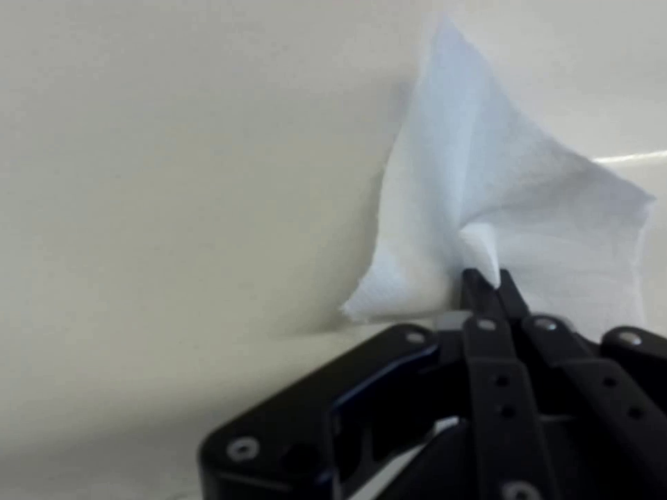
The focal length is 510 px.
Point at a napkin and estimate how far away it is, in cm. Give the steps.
Pixel: (497, 202)
Opposite edges: (386, 166), (641, 245)
Apparent span = √((641 - 386)² + (245 - 166)²) = 267 px
Real span ≈ 8.9 cm
Depth = focal length · real span / apparent span = 510 · 8.9 / 267 = 17.0 cm
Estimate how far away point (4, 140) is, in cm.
15.3
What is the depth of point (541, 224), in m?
0.163
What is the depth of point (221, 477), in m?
0.079
